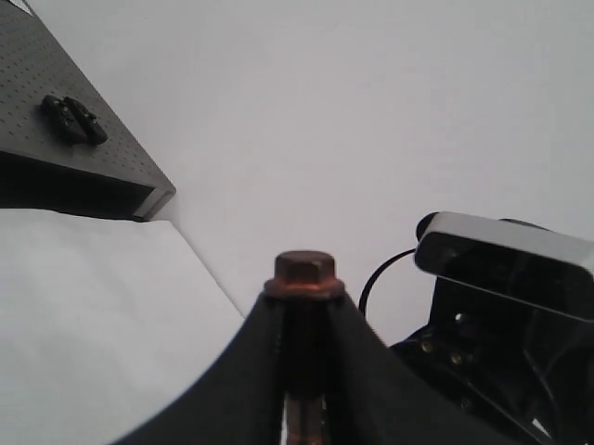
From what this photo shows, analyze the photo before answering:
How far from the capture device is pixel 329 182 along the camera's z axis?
2.501 feet

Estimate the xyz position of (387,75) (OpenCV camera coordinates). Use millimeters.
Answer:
(143, -203, 734)

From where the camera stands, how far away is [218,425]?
0.062 m

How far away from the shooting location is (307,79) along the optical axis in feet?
2.565

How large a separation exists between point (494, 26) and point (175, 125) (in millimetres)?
569

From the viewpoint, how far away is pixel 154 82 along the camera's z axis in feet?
2.951

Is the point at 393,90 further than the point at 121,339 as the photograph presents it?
Yes

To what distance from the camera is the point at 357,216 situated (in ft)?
2.436

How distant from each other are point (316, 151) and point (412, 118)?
0.535ft

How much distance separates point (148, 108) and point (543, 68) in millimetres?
687

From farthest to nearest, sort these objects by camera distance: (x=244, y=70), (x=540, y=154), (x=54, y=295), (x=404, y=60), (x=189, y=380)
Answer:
1. (x=244, y=70)
2. (x=404, y=60)
3. (x=540, y=154)
4. (x=189, y=380)
5. (x=54, y=295)

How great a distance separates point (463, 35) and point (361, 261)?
1.245 ft

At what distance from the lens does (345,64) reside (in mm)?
759

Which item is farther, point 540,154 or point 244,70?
point 244,70

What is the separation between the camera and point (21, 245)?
0.524 metres

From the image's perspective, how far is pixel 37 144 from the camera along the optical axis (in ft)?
1.992

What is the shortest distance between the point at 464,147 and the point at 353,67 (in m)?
0.222

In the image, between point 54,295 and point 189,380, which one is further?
point 189,380

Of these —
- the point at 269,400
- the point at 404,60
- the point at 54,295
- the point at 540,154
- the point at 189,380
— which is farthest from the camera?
the point at 404,60

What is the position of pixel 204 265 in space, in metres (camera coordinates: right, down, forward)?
(-0.170, 0.115, 0.837)

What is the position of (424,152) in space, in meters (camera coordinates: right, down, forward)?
(0.196, -0.078, 0.710)

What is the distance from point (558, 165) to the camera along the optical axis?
0.649 metres

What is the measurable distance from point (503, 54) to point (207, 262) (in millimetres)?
589
